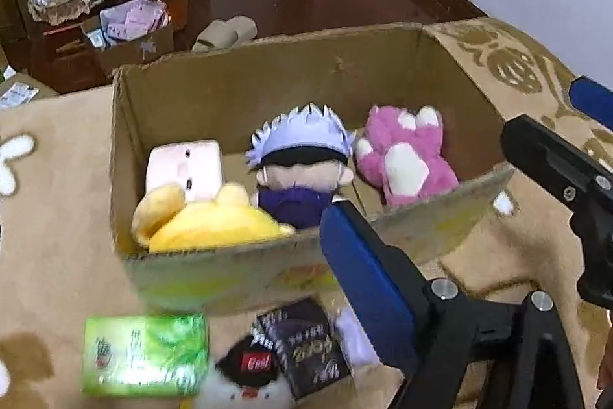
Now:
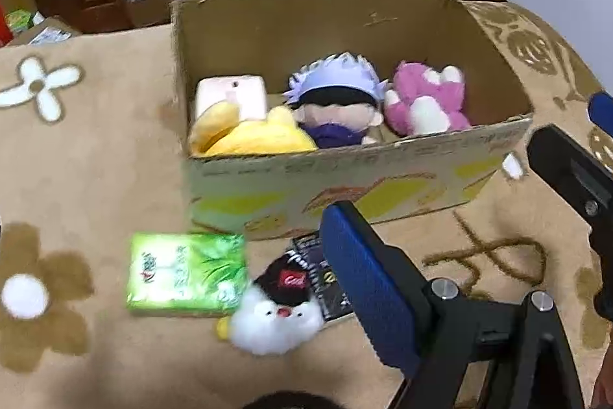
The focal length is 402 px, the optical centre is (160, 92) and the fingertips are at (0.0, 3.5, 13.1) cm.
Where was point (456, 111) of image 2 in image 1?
[435, 157]
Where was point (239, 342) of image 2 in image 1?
out of view
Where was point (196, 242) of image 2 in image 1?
[152, 325]
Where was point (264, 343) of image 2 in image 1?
out of view
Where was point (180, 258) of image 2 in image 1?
[136, 343]
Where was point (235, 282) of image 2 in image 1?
[195, 366]
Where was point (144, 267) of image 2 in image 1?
[99, 354]
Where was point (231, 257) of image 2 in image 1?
[190, 339]
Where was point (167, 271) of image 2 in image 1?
[122, 357]
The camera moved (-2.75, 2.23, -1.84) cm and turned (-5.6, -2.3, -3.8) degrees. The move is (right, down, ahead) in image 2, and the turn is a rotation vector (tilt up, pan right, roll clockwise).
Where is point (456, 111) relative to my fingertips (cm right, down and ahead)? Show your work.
Same point in image 1: (435, 157)
Lens distortion: too large to triangulate
Depth ≈ 25.5 cm
Right of the camera ≈ 23.5 cm
Down from the camera ≈ 1.6 cm
Offset = (right, down, depth) - fingertips = (23.5, 1.6, 25.5) - (0.0, 3.5, 13.1) = (23.5, -1.9, 12.4) cm
Between the fingers? no
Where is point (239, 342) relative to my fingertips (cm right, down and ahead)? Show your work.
Same point in image 1: out of view, so can't triangulate
Depth ≈ 19.9 cm
Right of the camera ≈ 4.7 cm
Down from the camera ≈ 14.7 cm
Offset = (right, down, depth) - fingertips = (4.7, 14.7, 19.9) - (0.0, 3.5, 13.1) = (4.7, 11.2, 6.8) cm
Between the fingers? no
